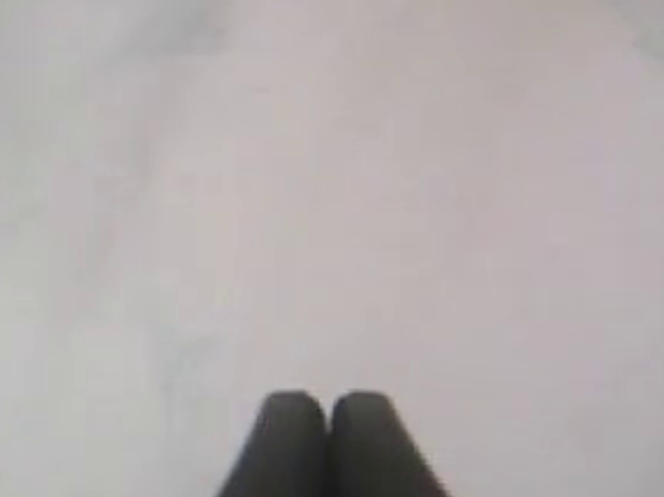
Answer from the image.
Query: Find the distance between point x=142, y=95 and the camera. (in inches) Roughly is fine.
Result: around 9 in
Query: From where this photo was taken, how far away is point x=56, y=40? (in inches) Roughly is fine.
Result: around 9 in
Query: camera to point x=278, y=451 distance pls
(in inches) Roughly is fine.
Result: around 4 in
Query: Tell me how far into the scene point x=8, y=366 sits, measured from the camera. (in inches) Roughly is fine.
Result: around 9 in
